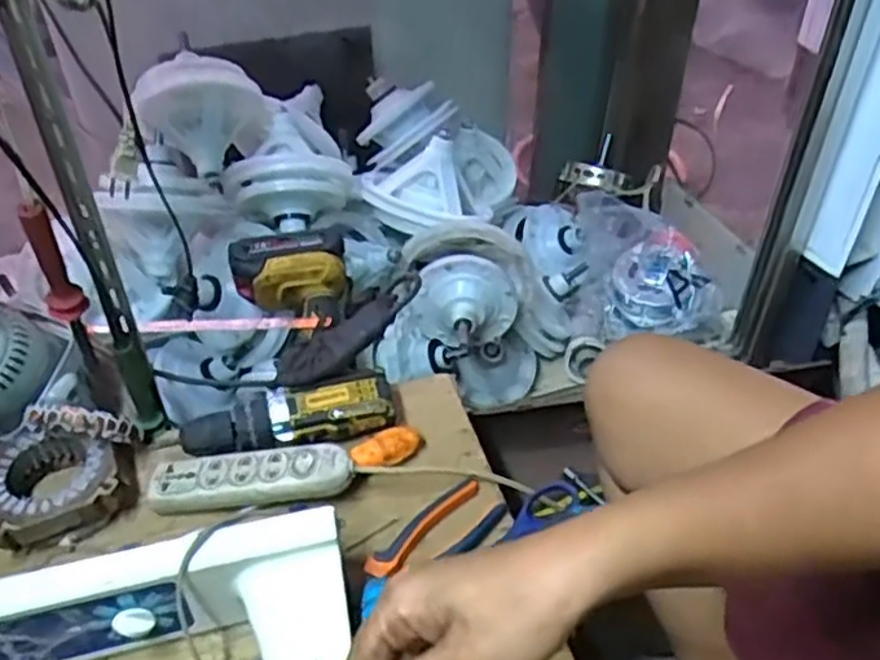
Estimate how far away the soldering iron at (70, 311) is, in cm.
67.0
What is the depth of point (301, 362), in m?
0.721
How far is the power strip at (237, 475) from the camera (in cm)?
69.7
